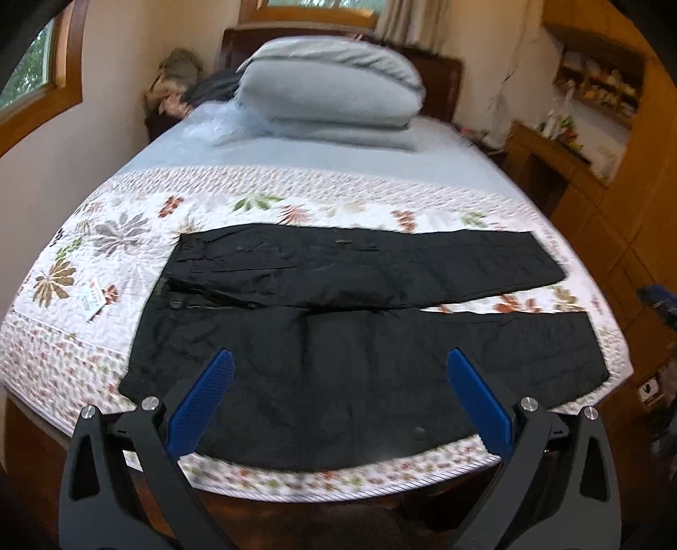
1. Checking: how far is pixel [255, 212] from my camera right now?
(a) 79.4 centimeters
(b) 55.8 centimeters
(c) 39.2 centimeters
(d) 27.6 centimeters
(b)
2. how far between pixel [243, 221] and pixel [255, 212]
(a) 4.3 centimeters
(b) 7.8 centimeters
(a)
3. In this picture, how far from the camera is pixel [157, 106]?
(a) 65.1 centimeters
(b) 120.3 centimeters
(b)
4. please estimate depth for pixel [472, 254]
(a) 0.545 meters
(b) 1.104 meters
(a)
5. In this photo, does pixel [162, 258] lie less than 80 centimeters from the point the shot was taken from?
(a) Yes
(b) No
(a)
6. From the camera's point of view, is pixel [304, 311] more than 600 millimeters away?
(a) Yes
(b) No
(b)
